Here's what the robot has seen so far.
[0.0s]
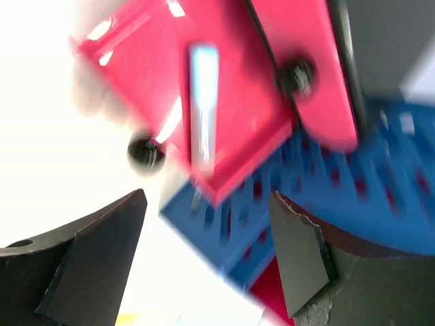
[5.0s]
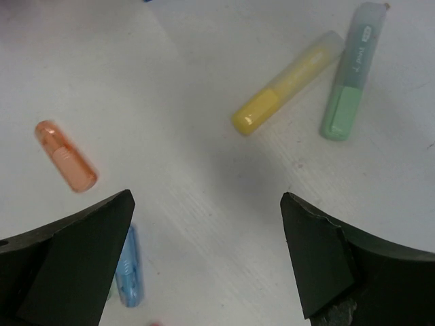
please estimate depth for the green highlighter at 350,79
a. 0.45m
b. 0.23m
b. 0.23m
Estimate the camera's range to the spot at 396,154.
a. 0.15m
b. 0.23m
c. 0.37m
b. 0.23m
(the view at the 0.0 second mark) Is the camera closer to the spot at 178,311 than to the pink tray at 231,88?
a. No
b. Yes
a. No
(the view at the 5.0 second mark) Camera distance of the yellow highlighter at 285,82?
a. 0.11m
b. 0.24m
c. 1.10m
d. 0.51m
b. 0.24m
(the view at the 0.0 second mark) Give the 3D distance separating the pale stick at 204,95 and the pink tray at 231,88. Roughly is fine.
0.05m
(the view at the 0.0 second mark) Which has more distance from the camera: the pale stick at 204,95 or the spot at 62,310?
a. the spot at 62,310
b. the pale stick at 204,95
b. the pale stick at 204,95
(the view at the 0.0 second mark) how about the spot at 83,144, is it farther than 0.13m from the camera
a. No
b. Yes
b. Yes
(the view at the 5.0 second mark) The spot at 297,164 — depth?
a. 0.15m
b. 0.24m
b. 0.24m
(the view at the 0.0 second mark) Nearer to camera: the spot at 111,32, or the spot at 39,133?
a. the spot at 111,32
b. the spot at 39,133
a. the spot at 111,32
